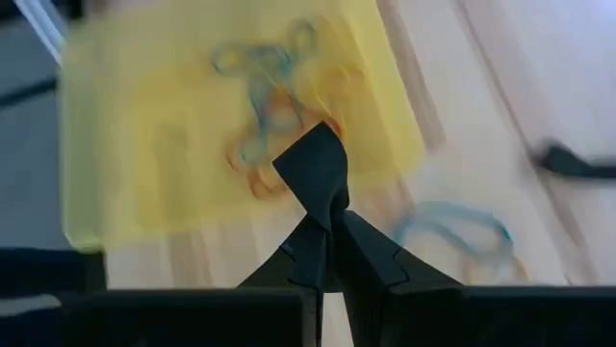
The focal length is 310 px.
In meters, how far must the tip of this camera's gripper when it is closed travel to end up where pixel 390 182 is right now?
0.164

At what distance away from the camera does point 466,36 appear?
0.280m

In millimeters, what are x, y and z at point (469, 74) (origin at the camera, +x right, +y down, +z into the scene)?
(142, -86, 272)

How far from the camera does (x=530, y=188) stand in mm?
244

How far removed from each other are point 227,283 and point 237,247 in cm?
3.1

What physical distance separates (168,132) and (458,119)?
26.5 centimetres

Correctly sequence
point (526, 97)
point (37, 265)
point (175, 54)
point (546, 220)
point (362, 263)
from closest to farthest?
1. point (362, 263)
2. point (546, 220)
3. point (526, 97)
4. point (175, 54)
5. point (37, 265)

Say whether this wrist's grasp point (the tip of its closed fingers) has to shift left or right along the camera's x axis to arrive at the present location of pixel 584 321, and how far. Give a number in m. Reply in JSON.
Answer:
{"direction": "right", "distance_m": 0.022}

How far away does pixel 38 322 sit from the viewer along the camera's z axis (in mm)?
668

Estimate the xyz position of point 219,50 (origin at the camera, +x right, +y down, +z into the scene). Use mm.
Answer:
(-87, -123, 314)

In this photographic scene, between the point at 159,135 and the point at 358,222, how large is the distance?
0.267 meters

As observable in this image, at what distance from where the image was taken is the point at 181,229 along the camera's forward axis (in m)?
0.279

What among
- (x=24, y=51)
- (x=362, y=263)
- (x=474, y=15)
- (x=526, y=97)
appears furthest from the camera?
(x=24, y=51)

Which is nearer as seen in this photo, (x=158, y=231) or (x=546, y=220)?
(x=546, y=220)

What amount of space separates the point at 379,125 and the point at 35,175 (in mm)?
1504

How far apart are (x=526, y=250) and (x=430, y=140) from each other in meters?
0.110

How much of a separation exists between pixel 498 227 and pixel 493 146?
0.066 meters

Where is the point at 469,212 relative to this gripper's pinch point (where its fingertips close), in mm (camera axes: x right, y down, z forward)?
(118, 12, 138)

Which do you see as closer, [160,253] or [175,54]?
[160,253]

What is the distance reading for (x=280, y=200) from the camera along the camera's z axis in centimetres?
27.2

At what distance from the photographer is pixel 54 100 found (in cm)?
131.2

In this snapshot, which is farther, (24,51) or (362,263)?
(24,51)

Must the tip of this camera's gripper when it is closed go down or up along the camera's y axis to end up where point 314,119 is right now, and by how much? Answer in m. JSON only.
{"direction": "up", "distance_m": 0.067}

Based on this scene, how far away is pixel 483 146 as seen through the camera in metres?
0.257

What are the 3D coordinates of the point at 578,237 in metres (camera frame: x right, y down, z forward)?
(0.204, 0.048, 0.232)

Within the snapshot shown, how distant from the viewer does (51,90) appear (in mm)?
1326

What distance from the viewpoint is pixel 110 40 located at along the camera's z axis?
0.336m
